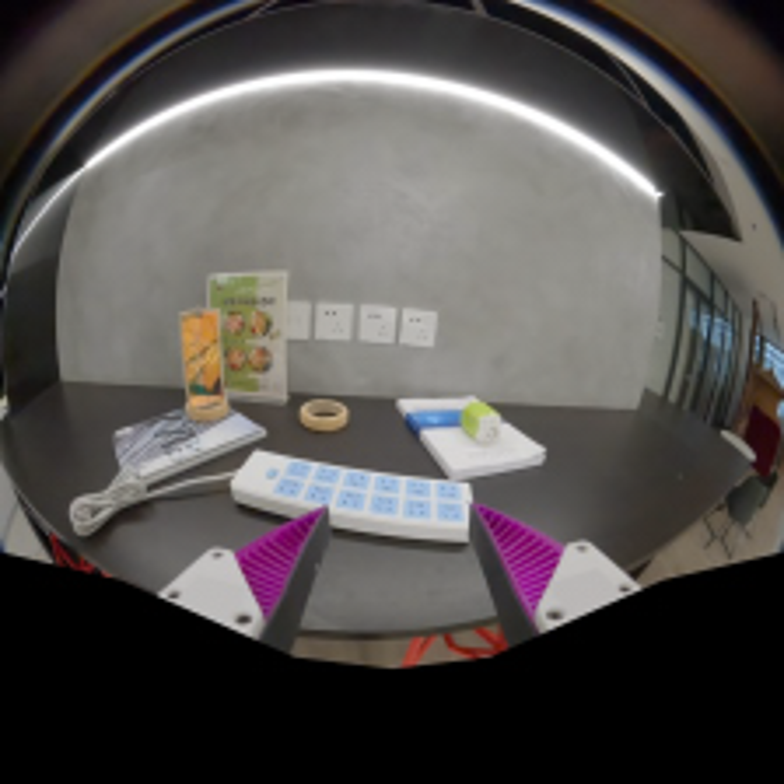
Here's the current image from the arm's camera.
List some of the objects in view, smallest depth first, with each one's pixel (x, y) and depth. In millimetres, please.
white power strip: [267, 481]; 374 mm
white book: [159, 449]; 423 mm
orange sign stand: [201, 330]; 504 mm
white book: [453, 449]; 534 mm
green menu sign: [253, 306]; 626 mm
tape roll: [320, 414]; 665 mm
white wall socket: [299, 313]; 690 mm
white wall socket: [334, 320]; 705 mm
white wall socket: [376, 320]; 717 mm
white wall socket: [418, 327]; 735 mm

